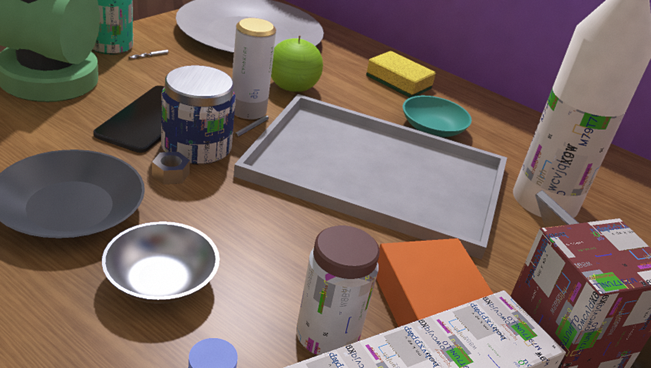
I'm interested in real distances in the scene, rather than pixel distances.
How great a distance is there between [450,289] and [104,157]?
16.65 inches

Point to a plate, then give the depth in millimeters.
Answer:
(225,15), 1224 millimeters

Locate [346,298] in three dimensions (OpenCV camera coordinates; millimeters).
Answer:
(18, 98, 569)

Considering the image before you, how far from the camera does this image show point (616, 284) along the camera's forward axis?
43.6 cm

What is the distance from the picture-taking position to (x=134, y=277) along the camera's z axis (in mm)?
661

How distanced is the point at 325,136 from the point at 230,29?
14.26 inches

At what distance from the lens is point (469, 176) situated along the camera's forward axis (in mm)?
907

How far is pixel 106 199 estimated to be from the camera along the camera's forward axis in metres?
0.750

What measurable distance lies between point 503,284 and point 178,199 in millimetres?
380

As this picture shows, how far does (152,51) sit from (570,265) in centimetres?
81.0

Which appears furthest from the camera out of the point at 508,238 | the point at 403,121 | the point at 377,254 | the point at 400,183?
the point at 403,121

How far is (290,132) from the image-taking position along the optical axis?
0.930m

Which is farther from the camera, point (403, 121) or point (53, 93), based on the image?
point (403, 121)

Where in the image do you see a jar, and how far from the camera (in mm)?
[198,113], 790 mm

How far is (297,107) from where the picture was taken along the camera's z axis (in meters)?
0.985

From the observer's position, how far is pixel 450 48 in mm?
1163

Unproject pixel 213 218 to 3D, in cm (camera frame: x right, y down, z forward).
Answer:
(-12.7, 4.0, 75.8)

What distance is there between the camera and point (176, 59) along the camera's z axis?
1065mm

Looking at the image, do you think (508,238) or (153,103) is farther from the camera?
(153,103)
